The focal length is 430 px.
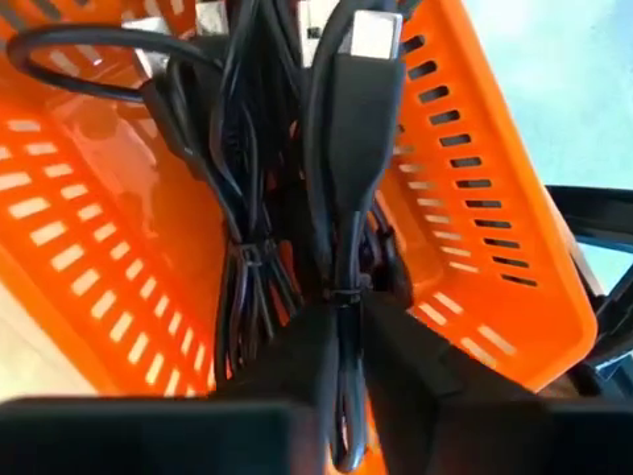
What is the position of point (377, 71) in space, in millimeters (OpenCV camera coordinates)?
(12, -31, 81)

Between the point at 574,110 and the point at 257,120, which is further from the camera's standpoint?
the point at 574,110

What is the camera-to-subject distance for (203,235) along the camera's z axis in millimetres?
137

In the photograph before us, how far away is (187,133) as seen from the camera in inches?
4.12

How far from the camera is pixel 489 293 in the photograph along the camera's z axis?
149mm

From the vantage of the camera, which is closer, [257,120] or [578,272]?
[257,120]

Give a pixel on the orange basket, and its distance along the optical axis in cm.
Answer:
(489, 198), 12.5 cm

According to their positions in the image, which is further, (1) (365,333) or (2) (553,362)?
(2) (553,362)

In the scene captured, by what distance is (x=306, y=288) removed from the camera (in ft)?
0.37

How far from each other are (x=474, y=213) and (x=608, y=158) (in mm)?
1350

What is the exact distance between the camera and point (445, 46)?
103 millimetres

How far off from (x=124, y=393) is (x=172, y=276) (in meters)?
0.05

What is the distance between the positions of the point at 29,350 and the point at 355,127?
132 mm

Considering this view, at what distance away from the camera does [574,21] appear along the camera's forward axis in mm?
1113

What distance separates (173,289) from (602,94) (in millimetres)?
1389

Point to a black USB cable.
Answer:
(346,145)

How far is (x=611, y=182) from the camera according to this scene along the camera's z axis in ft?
4.05

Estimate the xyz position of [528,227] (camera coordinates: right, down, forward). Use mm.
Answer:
(59, -3, 120)

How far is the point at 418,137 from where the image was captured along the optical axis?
132mm
